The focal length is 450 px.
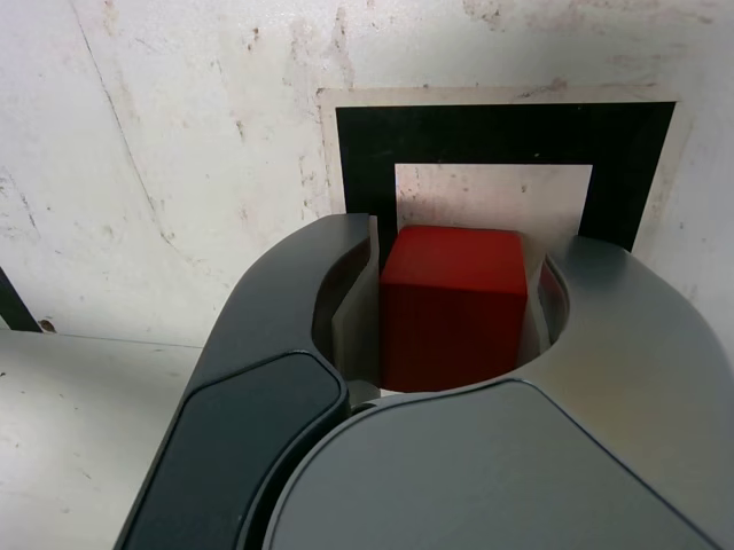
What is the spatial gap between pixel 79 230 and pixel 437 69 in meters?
0.159

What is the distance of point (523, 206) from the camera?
147 mm

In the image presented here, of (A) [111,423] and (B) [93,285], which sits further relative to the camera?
(A) [111,423]

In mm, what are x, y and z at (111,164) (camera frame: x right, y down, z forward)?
(-94, -42, 166)

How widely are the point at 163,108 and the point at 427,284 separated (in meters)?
0.107

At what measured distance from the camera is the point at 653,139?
128 millimetres

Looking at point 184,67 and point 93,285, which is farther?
point 93,285

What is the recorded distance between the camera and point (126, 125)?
156mm

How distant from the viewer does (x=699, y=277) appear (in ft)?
0.490

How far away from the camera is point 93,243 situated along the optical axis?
191mm

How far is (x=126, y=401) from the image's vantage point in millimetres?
255

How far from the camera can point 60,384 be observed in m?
0.258

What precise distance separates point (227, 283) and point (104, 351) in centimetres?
9.6

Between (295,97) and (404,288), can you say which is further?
(295,97)

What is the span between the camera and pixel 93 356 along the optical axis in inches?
9.33

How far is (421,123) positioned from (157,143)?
9.3cm

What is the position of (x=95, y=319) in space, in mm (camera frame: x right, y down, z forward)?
(-132, 21, 219)
